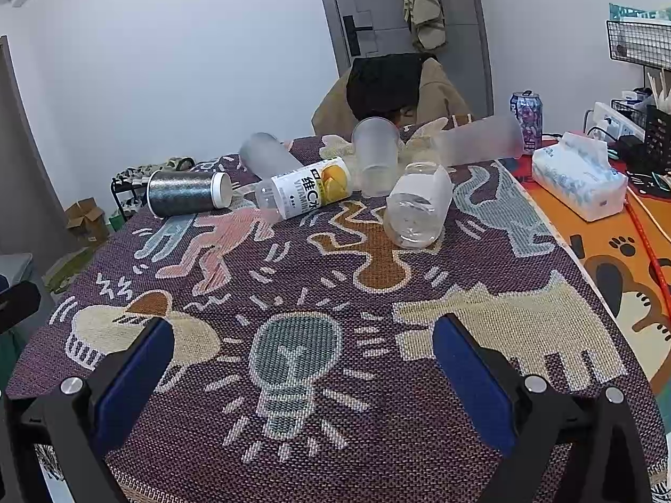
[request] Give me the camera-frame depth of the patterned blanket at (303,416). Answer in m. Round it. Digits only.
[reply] 0.21
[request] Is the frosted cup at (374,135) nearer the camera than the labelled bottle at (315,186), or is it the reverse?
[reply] labelled bottle
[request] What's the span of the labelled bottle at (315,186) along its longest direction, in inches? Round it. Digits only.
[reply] 5
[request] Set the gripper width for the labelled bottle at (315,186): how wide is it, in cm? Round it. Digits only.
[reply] 6
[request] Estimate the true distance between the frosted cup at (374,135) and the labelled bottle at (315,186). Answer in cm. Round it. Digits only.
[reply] 16
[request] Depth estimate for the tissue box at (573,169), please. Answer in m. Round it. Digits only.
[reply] 0.32
